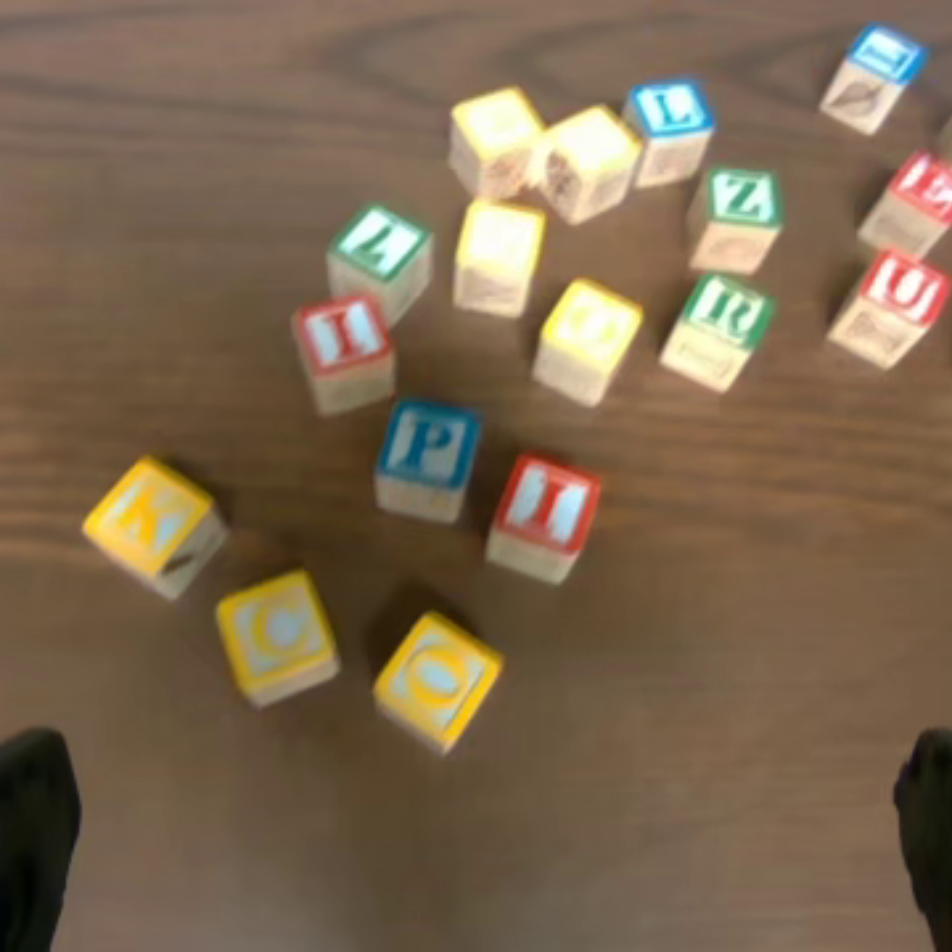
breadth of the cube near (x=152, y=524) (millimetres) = 39
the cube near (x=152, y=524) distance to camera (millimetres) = 277
